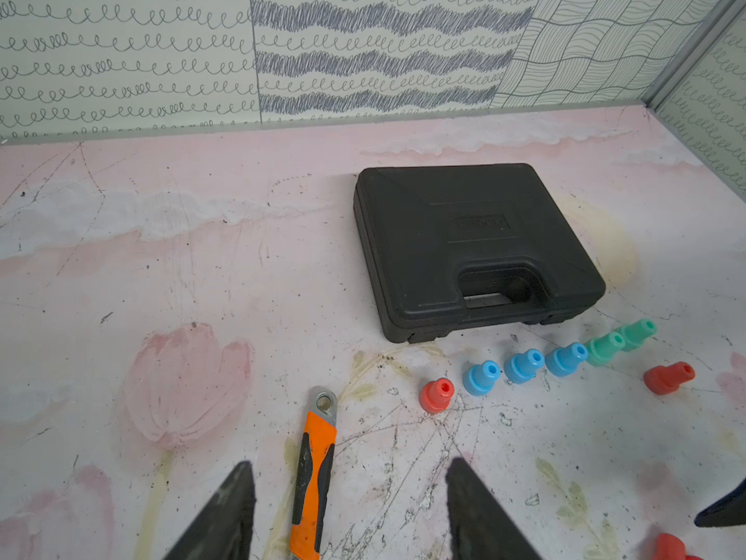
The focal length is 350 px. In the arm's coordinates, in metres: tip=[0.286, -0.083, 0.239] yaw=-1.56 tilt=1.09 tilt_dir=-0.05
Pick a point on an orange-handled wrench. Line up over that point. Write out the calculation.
Orange-handled wrench: pixel (312, 492)
Going straight down, the gripper lands at: (319, 525)
Gap right in the picture ≈ -0.007 m
Gap up in the picture ≈ 0.021 m
Picture right, in the arm's axes = (cos(yaw), sin(yaw)) = (cos(-1.56), sin(-1.56)) = (0.011, -1.000)
Picture up, in the arm's axes = (-sin(yaw), cos(yaw)) = (1.000, 0.011)
Move = gap right × picture right + gap up × picture up = -0.007 × (0.011, -1.000) + 0.021 × (1.000, 0.011) = (0.021, 0.007) m
Goal = tip + move = (0.286, -0.083) + (0.021, 0.007) = (0.307, -0.076) m
Length of the move = √(0.021² + 0.007²) = 0.022 m
Lined up already (within 0.02 m)? 0.022 ≥ 0.02, so no
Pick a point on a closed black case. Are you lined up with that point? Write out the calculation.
Closed black case: pixel (473, 242)
Going straight down, the gripper lands at: (319, 525)
Gap right in the picture ≈ 0.145 m
Gap up in the picture ≈ 0.227 m
Picture right, in the arm's axes = (cos(yaw), sin(yaw)) = (cos(-1.56), sin(-1.56)) = (0.011, -1.000)
Picture up, in the arm's axes = (-sin(yaw), cos(yaw)) = (1.000, 0.011)
Move = gap right × picture right + gap up × picture up = 0.145 × (0.011, -1.000) + 0.227 × (1.000, 0.011) = (0.229, -0.143) m
Goal = tip + move = (0.286, -0.083) + (0.229, -0.143) = (0.515, -0.226) m
Length of the move = √(0.229² + (-0.143)²) = 0.270 m
Lined up (within 0.02 m)? 0.270 ≥ 0.02, so no
